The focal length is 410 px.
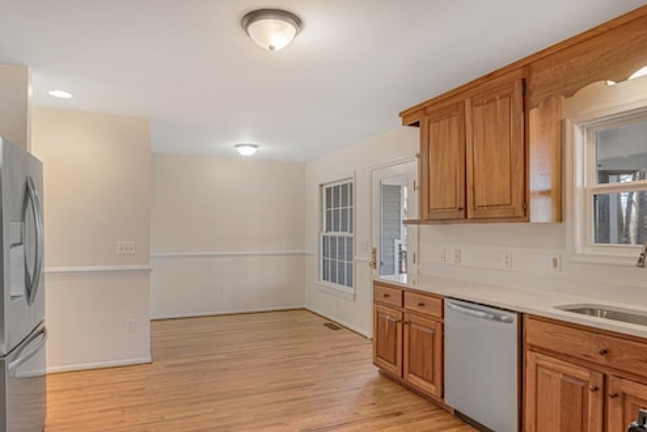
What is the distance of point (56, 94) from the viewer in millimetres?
3265

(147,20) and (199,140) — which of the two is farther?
(199,140)

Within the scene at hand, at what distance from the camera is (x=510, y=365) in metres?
2.42

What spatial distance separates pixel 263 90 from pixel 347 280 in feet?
10.2

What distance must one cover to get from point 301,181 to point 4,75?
4524 mm

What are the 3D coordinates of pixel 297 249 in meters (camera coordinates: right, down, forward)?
(-0.44, 0.57, 6.76)

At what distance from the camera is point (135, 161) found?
393 centimetres

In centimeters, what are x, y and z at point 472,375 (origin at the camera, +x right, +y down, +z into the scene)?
(97, 104, 267)

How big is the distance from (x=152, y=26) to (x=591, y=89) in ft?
8.55

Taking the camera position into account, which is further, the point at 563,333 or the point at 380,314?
the point at 380,314

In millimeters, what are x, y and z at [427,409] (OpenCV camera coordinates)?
(766, 1432, 2993)

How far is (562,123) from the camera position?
273 cm

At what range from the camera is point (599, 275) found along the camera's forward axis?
2.53 metres

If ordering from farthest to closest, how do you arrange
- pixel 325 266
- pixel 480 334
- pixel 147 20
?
pixel 325 266 > pixel 480 334 > pixel 147 20

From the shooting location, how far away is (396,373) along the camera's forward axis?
3385 millimetres

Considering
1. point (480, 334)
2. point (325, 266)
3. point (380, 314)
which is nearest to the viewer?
point (480, 334)

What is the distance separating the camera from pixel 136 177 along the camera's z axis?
154 inches

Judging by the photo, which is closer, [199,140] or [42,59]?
[42,59]

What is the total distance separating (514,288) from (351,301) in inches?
103

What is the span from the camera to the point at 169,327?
5.30 meters

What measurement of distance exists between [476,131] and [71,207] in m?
3.58

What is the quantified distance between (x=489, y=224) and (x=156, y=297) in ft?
15.2

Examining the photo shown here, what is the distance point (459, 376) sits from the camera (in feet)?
9.10
